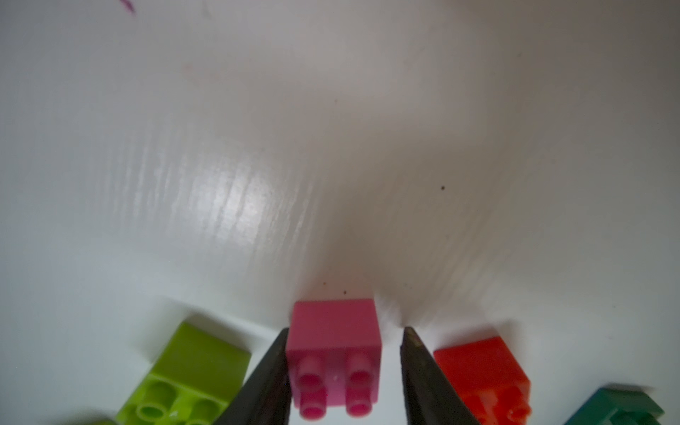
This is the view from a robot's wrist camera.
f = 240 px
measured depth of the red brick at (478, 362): 10.5 centimeters
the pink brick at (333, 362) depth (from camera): 7.6 centimeters
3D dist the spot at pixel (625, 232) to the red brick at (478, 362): 8.1 centimeters
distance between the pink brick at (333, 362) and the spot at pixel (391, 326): 4.3 centimeters
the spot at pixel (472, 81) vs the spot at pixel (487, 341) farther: the spot at pixel (487, 341)
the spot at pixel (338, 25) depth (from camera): 6.5 centimeters
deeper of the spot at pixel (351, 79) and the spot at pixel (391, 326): the spot at pixel (391, 326)
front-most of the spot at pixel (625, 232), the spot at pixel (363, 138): the spot at pixel (363, 138)
